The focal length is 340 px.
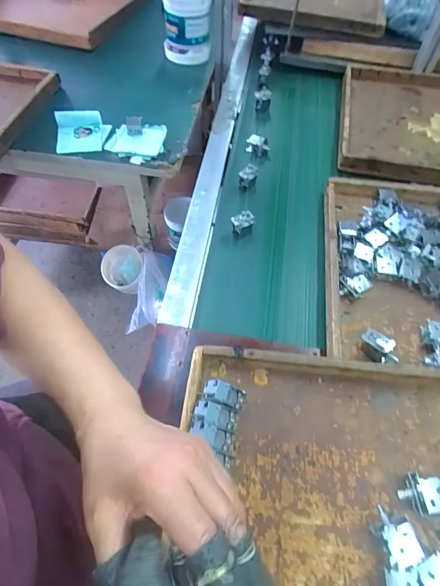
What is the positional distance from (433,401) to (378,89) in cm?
73.8

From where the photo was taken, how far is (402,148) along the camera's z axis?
0.690 metres

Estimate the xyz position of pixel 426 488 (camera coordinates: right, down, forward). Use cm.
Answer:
(21.6, 20.4, 35.5)

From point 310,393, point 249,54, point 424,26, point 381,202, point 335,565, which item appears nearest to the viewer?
point 335,565

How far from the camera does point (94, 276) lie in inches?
54.24

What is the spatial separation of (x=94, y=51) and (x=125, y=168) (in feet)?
1.459

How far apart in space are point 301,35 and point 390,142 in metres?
0.340

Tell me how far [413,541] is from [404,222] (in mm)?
450

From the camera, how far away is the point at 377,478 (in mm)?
384

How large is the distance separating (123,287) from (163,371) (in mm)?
520

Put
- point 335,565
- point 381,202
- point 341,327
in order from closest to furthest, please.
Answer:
point 335,565
point 341,327
point 381,202

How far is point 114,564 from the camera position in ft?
0.649

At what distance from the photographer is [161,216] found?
1.171m

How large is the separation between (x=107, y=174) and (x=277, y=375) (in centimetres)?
53.1

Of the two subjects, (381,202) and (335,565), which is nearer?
(335,565)

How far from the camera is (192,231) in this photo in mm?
608

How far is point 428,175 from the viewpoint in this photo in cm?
64.6

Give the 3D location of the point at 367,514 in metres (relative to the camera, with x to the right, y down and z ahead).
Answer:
(0.158, 0.239, 0.365)

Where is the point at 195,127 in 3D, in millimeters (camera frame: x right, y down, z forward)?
(-84, -562, 1155)

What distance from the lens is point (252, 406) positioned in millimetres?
431

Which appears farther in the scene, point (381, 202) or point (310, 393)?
point (381, 202)

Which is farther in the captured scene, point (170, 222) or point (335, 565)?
point (170, 222)

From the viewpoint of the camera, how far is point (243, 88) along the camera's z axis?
843mm
